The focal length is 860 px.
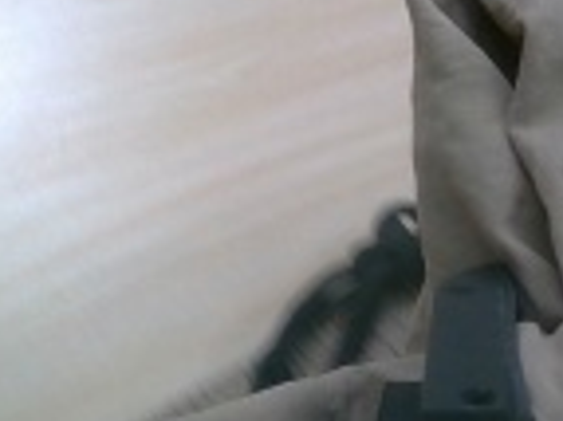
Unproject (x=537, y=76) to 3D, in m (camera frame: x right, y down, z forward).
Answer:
(0.038, -0.020, 0.123)

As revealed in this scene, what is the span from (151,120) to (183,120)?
10 millimetres

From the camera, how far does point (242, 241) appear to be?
0.901 ft

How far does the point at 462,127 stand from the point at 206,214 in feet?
0.568

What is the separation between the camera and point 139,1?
1.211ft

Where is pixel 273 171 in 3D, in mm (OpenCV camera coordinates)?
(-1, -13, 302)

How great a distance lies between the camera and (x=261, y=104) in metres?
0.331

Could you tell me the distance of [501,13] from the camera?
13.3cm

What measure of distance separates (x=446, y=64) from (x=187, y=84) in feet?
0.713

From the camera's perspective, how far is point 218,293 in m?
0.256

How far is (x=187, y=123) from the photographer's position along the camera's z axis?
1.033 ft

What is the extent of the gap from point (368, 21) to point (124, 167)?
0.147 metres

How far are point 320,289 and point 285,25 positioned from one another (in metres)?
0.156

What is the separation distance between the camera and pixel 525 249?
0.346 feet

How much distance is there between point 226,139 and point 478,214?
210 mm

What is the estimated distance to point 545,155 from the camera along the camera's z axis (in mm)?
111

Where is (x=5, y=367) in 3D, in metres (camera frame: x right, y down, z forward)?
(-0.066, 0.040, 0.228)

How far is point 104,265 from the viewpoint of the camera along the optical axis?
0.259 meters
